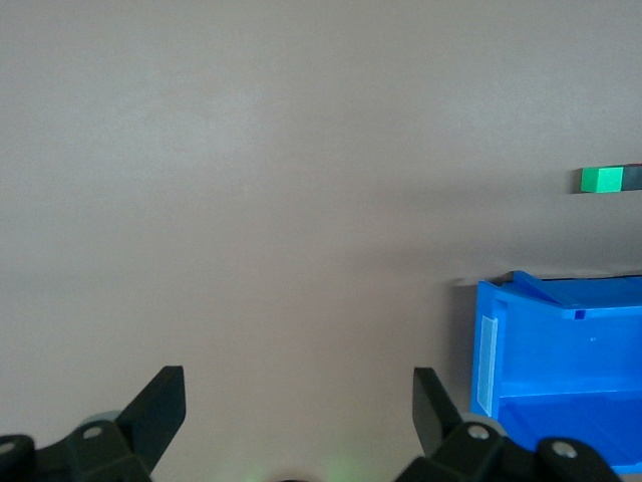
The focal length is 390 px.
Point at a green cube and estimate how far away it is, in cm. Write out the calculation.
Location: (598, 180)
Edges: (602, 167), (602, 192)
Apparent span = 192 - 167 = 25 px
Physical span: about 3.5 cm
Distance from the camera = focal length * physical span / apparent span = 390 * 3.5 / 25 = 54.6 cm
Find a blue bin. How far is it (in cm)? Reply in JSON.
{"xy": [558, 366], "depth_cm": 64.0}
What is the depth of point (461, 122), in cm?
55.4
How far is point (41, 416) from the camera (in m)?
0.650
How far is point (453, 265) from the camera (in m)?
0.601
